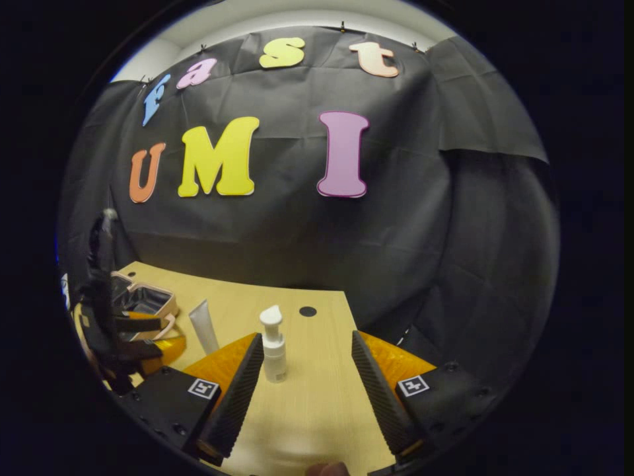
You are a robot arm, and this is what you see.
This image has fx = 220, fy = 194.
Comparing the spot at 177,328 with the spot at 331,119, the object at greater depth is the spot at 331,119.
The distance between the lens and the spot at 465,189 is 0.648 m.
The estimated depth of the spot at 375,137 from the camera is 0.646 m.
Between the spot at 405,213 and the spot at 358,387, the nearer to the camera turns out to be the spot at 358,387.
